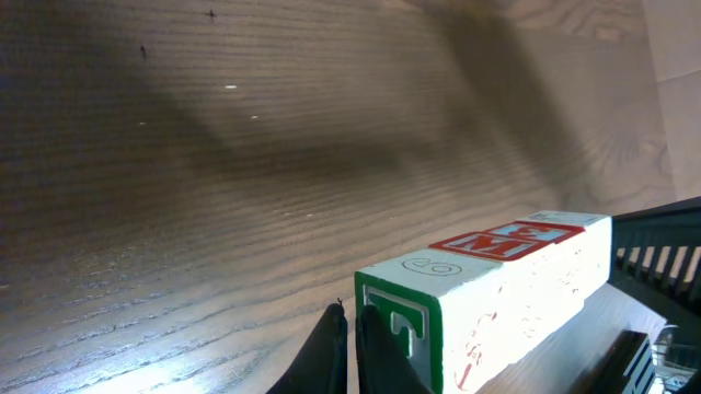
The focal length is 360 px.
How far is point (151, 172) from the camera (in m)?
0.15
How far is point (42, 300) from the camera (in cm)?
12.7
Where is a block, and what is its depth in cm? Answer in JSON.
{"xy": [478, 294], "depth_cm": 8.7}
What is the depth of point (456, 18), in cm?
29.1
